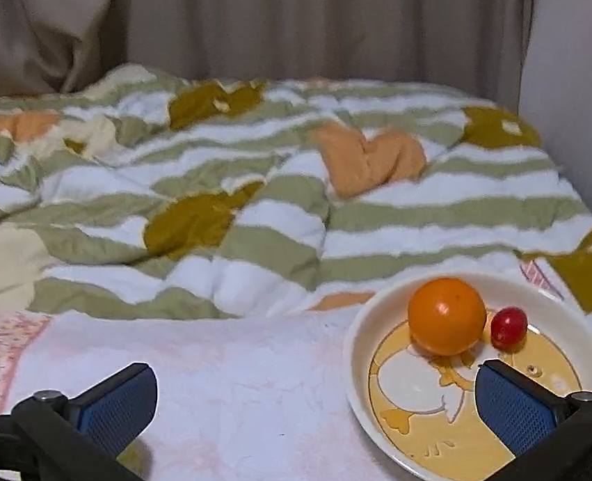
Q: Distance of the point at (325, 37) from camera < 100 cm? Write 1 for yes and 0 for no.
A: 0
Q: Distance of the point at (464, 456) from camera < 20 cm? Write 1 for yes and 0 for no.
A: 0
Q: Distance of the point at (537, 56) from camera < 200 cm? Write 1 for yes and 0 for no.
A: 1
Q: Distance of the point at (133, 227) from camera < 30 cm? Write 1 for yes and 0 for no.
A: 0
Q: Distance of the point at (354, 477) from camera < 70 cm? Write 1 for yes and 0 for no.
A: 1
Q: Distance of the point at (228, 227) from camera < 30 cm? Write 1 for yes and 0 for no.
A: 0
